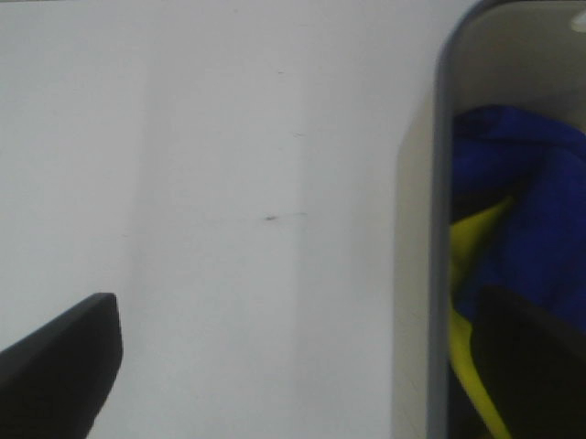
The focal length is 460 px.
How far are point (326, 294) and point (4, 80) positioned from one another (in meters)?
0.397

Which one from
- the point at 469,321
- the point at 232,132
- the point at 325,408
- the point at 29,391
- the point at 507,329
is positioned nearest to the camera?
the point at 29,391

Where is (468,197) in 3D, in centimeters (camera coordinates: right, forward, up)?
(14.9, 39.3, 0.6)

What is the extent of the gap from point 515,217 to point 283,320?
0.719ft

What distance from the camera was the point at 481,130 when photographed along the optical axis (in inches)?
15.73

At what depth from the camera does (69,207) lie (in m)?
0.455

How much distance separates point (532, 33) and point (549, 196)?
13.0cm

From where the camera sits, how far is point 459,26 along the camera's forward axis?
0.256m

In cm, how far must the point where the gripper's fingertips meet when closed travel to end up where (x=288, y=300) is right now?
31.8

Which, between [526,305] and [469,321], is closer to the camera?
[526,305]

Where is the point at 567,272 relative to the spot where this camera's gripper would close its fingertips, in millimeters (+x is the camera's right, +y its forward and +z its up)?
(193, 206, -17)

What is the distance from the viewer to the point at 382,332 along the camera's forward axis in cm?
42.5

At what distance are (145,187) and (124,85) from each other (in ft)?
0.358

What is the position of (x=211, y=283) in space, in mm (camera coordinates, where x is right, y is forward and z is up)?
(-78, 438, -76)

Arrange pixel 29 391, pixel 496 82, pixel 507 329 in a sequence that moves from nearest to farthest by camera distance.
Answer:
pixel 29 391 < pixel 507 329 < pixel 496 82

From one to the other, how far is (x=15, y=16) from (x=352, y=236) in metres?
0.425

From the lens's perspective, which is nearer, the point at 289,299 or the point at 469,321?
the point at 469,321

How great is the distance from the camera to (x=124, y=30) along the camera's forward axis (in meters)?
0.481

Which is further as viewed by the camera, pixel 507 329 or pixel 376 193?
pixel 376 193

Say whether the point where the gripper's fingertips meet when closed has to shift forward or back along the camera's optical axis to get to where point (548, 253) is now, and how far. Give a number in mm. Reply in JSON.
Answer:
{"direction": "forward", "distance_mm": 214}

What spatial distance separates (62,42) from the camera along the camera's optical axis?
1.585 ft

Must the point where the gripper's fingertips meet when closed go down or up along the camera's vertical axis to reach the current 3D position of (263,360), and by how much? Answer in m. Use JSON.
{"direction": "down", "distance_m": 0.114}

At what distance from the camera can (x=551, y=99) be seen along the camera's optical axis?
1.230ft

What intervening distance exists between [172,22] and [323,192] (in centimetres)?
23.8

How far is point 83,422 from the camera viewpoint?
101 mm

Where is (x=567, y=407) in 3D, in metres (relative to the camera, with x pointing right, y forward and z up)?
(0.050, 0.085, -0.037)

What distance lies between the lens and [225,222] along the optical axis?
44.6 centimetres
